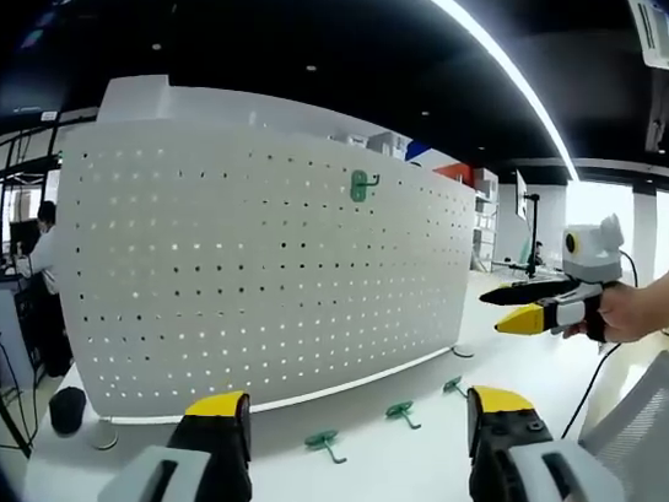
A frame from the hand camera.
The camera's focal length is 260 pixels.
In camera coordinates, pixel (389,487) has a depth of 181mm.
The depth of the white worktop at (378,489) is 181mm.
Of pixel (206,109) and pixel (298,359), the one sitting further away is pixel (206,109).
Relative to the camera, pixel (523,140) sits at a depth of 3105mm.
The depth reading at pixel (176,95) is 2028mm.
